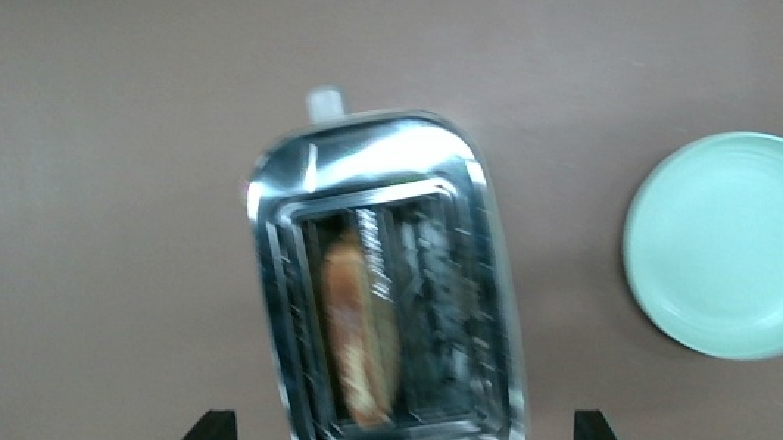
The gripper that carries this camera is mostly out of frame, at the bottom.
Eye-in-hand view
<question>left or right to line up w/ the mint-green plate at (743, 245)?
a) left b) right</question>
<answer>b)</answer>
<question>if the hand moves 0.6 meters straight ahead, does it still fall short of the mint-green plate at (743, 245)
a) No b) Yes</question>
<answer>a)</answer>
